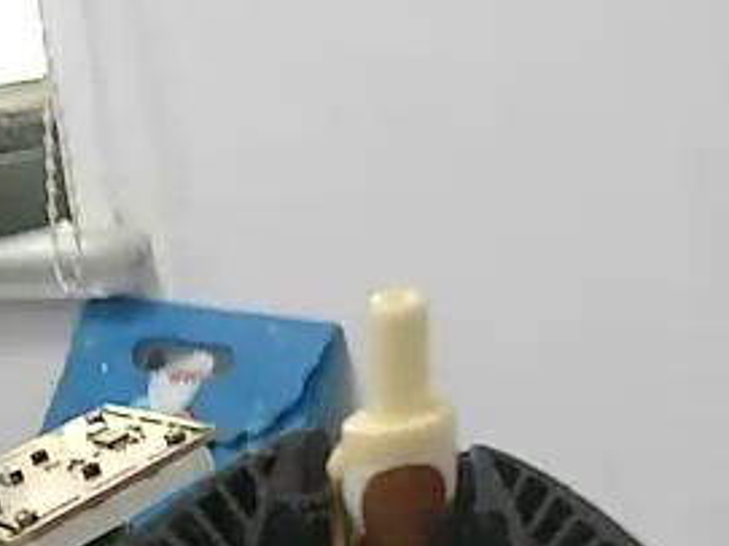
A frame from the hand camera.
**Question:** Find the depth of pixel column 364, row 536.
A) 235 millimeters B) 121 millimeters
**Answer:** B

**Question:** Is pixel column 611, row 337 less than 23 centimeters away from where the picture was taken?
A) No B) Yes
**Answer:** A

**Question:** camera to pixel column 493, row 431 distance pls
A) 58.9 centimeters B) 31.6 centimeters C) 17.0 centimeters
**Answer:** A

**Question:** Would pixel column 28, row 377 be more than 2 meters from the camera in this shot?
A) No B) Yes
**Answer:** A

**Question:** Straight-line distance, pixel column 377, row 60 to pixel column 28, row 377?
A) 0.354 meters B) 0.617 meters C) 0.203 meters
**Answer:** A

